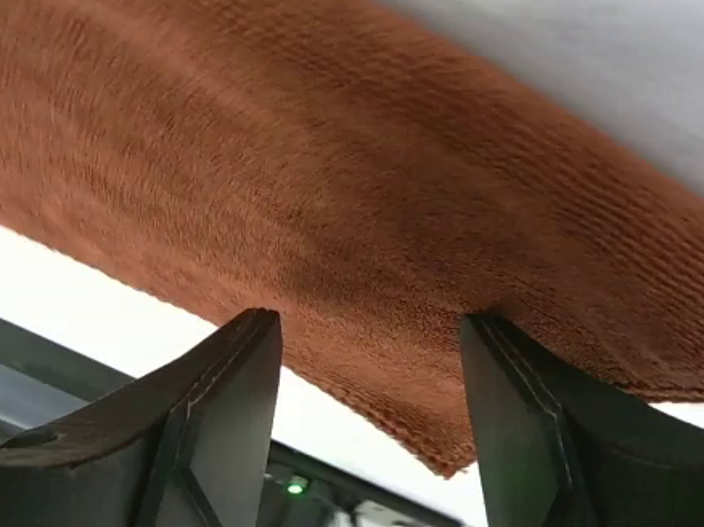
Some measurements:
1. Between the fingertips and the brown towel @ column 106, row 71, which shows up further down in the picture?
the fingertips
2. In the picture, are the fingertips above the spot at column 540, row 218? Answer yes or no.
no
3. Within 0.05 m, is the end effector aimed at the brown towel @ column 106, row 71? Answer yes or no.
no
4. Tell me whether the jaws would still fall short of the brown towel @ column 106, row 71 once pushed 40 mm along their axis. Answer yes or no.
no
